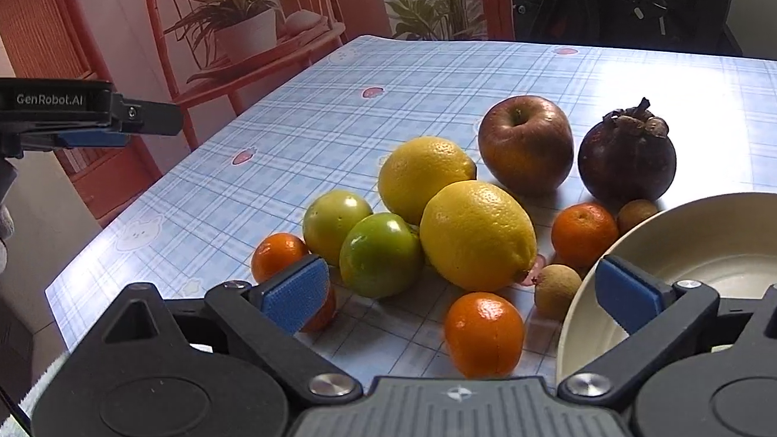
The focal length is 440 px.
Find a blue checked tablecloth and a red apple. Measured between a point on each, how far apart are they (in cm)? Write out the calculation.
Blue checked tablecloth: pixel (404, 92), depth ≈ 46.7 cm
Red apple: pixel (526, 143), depth ≈ 25.8 cm
Difference across the image ≈ 11.3 cm
Depth difference = 46.7 - 25.8 = 20.9 cm
Total distance = sqrt(difference across the image^2 + depth difference^2) = sqrt(11.3^2 + 20.9^2) = 23.8 cm
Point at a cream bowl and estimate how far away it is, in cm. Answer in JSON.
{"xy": [757, 251], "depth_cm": 19.5}
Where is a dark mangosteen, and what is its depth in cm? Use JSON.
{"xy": [628, 152], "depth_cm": 22.9}
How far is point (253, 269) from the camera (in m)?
0.238
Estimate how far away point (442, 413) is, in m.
0.052
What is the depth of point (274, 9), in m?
0.843
